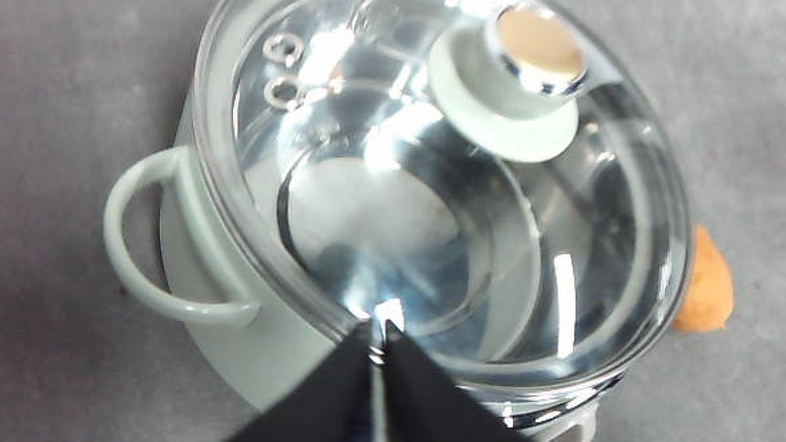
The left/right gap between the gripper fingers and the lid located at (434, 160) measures 3.8 cm right.
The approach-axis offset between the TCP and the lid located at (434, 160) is 27.2 cm.
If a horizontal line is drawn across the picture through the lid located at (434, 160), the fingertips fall below it.
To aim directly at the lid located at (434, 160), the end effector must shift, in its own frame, down.
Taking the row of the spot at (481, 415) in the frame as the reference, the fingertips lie above it.
